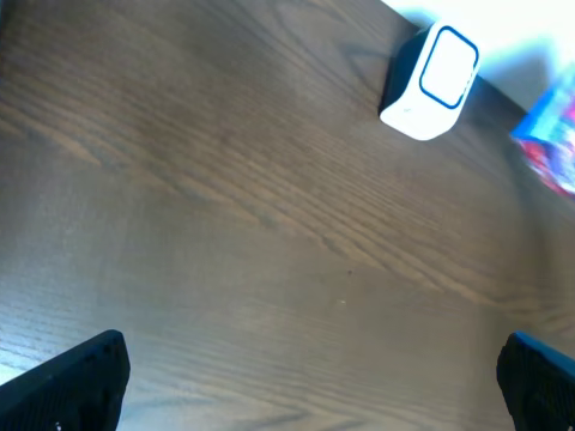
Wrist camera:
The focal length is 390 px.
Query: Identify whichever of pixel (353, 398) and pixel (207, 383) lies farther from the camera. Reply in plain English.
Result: Of pixel (353, 398) and pixel (207, 383), the camera is farther from pixel (353, 398).
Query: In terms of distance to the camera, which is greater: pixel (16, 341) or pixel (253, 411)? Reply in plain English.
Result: Seen from the camera, of pixel (16, 341) and pixel (253, 411) the further one is pixel (253, 411).
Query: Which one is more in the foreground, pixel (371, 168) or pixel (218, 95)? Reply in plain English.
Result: Of pixel (371, 168) and pixel (218, 95), the lower depth value goes to pixel (218, 95).
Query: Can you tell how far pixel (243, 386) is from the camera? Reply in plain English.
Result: From the lens, pixel (243, 386) is about 403 mm away.
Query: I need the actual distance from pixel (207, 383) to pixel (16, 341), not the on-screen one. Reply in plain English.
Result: A string stretched from pixel (207, 383) to pixel (16, 341) would measure 167 mm.
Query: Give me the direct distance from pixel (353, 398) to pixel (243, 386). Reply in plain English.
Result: Between pixel (353, 398) and pixel (243, 386), the distance is 143 mm.
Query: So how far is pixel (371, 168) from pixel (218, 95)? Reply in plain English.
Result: A string stretched from pixel (371, 168) to pixel (218, 95) would measure 209 mm.
